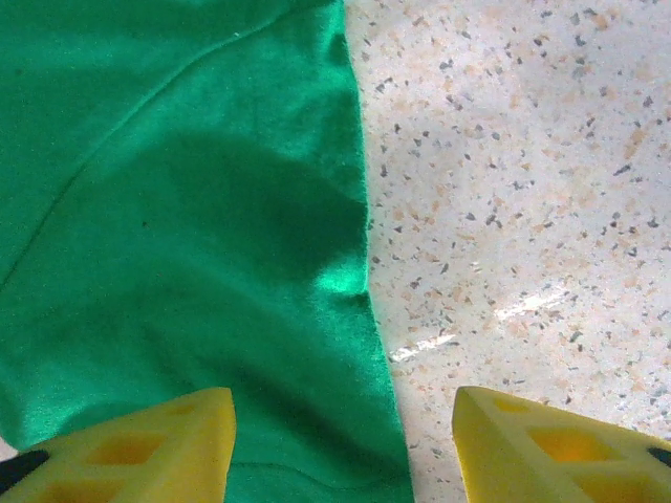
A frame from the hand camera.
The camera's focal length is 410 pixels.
how far between point 138,367 and point 211,156
Options: 3.9 centimeters | 40.4 centimeters | 8.5 centimeters | 18.5 centimeters
8.5 centimeters

Could you estimate how far point 156,58 is from the camera?
Options: 12.7 centimeters | 24.5 centimeters
12.7 centimeters

between point 429,22 and point 138,367 which is further from camera
Options: point 138,367 | point 429,22
point 138,367

Need depth of point 373,147 from the camera.
Options: 4.1 centimeters | 7.1 centimeters | 21.5 centimeters | 12.4 centimeters
12.4 centimeters

